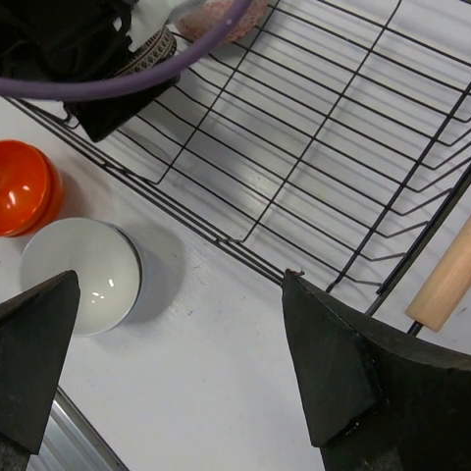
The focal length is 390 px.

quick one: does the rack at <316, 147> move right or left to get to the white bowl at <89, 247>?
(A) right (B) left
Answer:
B
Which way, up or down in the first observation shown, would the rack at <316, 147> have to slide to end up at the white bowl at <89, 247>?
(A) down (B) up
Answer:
A
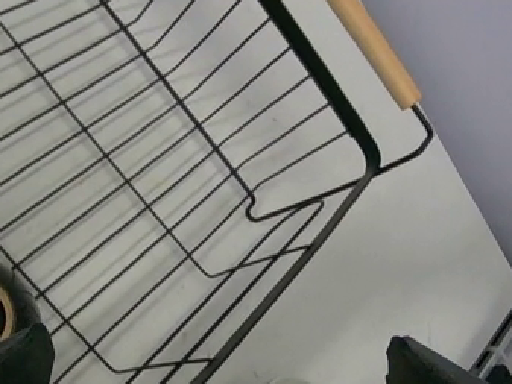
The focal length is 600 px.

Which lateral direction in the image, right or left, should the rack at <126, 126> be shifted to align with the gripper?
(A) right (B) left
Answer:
A
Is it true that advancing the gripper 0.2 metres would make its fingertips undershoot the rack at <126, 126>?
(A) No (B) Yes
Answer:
B
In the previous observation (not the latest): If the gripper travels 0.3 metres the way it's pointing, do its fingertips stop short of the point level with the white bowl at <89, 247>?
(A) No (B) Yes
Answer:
A
